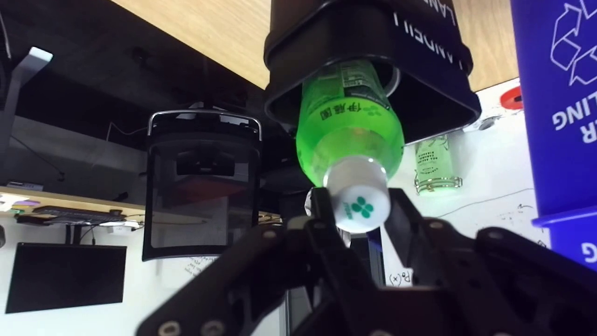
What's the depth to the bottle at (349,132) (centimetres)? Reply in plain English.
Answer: The distance between the lens and the bottle at (349,132) is 18.0 cm.
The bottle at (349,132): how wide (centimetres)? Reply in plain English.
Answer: The estimated width of the bottle at (349,132) is 6.0 cm.
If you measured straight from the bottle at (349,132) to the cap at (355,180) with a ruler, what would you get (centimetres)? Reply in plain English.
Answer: A string stretched from the bottle at (349,132) to the cap at (355,180) would measure 3.5 cm.
